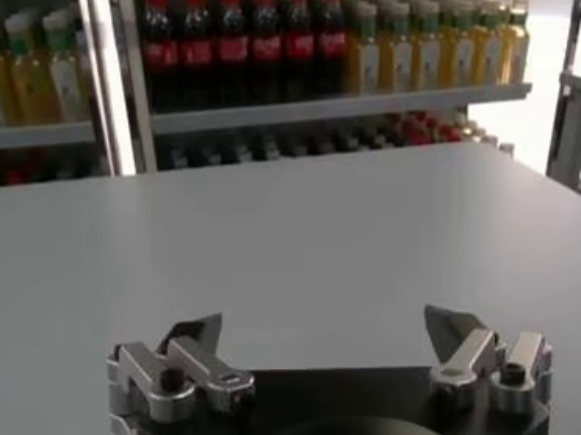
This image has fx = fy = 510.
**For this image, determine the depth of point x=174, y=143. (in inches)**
around 52.1 in

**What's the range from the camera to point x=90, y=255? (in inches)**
around 16.1 in

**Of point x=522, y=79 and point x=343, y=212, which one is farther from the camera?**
point x=522, y=79

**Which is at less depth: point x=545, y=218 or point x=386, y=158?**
point x=545, y=218

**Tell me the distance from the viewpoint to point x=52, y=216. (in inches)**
around 18.6 in

